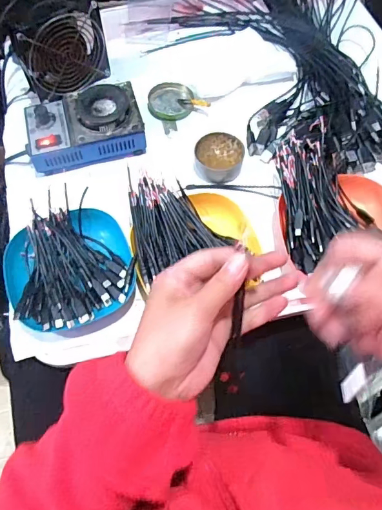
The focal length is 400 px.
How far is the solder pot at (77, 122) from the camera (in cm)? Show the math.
Endpoints: (26, 148), (143, 121)
True size ≈ 15.8 cm
Size in the image = √((143 - 26)² + (148 - 121)²) = 120 px
Depth = focal length × true size / size in the image = 400 × 15.8 / 120 = 52.7 cm
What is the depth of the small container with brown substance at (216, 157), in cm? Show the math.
Endpoints: (219, 132), (219, 184)
True size ≈ 6.7 cm
Size in the image = 184 - 132 = 52 px
Depth = focal length × true size / size in the image = 400 × 6.7 / 52 = 51.5 cm
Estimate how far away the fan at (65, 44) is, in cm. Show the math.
Endpoints: (9, 46), (106, 46)
True size ≈ 13.4 cm
Size in the image = 106 - 9 = 97 px
Depth = focal length × true size / size in the image = 400 × 13.4 / 97 = 55.3 cm
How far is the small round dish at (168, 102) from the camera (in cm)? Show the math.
Endpoints: (147, 96), (194, 96)
True size ≈ 6.8 cm
Size in the image = 194 - 147 = 47 px
Depth = focal length × true size / size in the image = 400 × 6.8 / 47 = 57.9 cm
